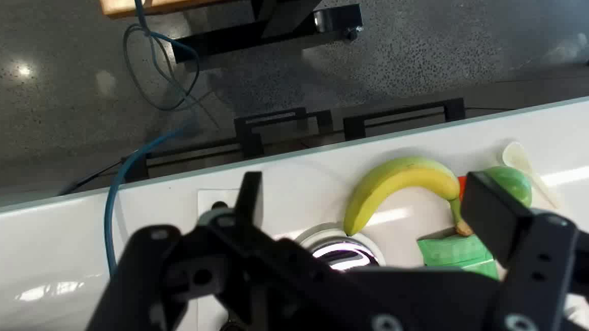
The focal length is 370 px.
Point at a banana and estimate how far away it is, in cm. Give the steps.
Pixel: (409, 170)
Edges: (348, 204), (452, 172)
Size in the image = √((452 − 348)² + (204 − 172)²) = 109 px
Actual size ≈ 14.8 cm
Distance from the camera = focal length × actual size ÷ size in the image = 370 × 14.8 ÷ 109 = 50.2 cm
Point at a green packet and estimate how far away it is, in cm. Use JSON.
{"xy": [456, 250], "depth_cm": 52.6}
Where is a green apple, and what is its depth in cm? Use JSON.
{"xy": [508, 177], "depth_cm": 50.5}
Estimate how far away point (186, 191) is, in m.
0.48
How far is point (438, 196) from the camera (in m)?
0.54
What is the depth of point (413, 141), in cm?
52.3
